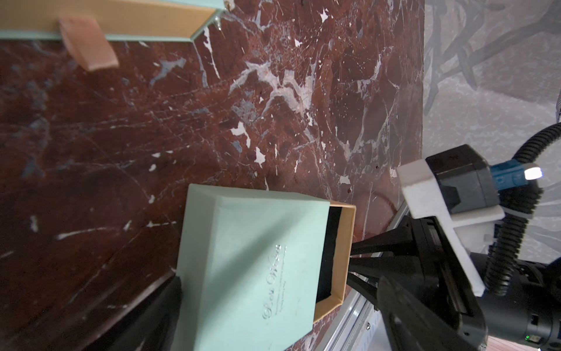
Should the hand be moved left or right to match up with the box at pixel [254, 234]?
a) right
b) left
b)
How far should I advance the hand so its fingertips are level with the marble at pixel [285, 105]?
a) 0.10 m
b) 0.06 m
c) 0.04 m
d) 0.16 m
a)
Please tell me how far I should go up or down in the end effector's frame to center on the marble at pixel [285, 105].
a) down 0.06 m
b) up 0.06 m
b)
